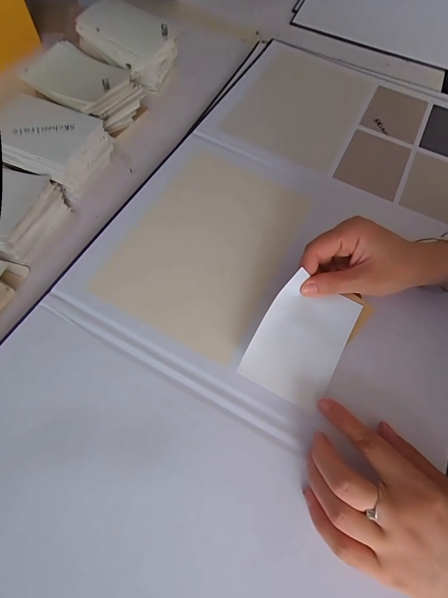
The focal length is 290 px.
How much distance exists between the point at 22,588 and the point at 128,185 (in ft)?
1.472

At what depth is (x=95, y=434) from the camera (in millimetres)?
436

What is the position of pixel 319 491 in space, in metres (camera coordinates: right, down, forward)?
(0.068, 0.136, 0.204)

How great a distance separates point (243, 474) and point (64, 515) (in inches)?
9.84

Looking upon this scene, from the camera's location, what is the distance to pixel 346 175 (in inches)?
18.26

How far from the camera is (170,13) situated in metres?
0.557

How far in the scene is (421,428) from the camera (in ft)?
0.784

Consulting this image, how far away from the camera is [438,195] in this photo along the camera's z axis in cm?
45.8

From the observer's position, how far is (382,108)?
43.3 centimetres

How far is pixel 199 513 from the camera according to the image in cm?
41.1

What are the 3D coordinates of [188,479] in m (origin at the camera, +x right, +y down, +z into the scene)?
(-0.054, 0.277, 0.441)

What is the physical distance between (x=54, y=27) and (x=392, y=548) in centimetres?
84.3

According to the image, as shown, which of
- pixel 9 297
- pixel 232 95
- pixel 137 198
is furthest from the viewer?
pixel 232 95

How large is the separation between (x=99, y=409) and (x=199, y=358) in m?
0.282

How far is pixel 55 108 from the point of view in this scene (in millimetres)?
334

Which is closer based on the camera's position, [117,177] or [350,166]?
[117,177]

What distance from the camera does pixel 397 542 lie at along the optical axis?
7.25 inches

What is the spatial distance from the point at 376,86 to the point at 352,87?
3.8 cm

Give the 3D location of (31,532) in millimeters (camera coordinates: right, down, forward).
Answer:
(-218, 264, 326)

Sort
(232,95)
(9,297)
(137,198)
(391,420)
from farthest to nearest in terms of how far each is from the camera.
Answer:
(232,95) → (137,198) → (9,297) → (391,420)

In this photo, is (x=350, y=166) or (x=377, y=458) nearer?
(x=377, y=458)

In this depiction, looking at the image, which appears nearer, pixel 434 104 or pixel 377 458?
pixel 377 458

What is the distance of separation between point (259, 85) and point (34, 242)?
0.396 m
